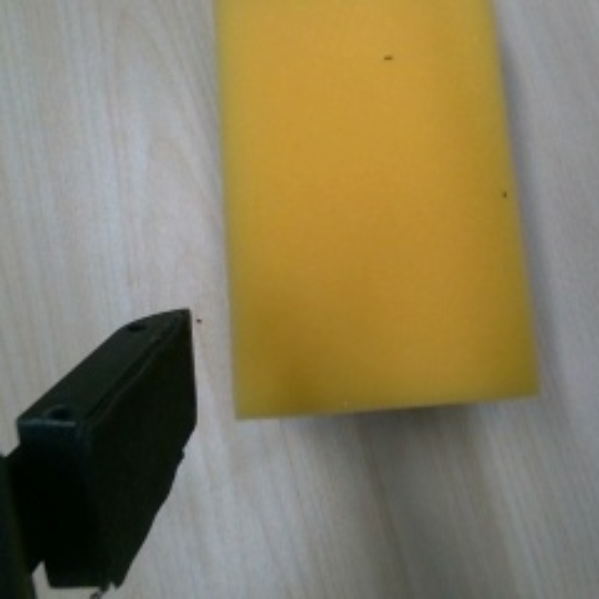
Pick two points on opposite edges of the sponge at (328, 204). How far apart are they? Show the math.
Physical size ≈ 6.8 cm
Endpoints: (227, 210), (516, 193)
Size in the image = √((516 − 227)² + (210 − 193)²) = 289 px
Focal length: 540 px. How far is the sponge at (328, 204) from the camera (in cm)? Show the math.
Distance = focal length × physical size ÷ size in the image = 540 × 6.8 ÷ 289 = 12.7 cm
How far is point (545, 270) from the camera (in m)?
0.155
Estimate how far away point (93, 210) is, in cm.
16.5
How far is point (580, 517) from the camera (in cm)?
14.8
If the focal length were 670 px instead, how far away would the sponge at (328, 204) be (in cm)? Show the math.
Distance = focal length × physical size ÷ size in the image = 670 × 6.8 ÷ 289 = 15.8 cm
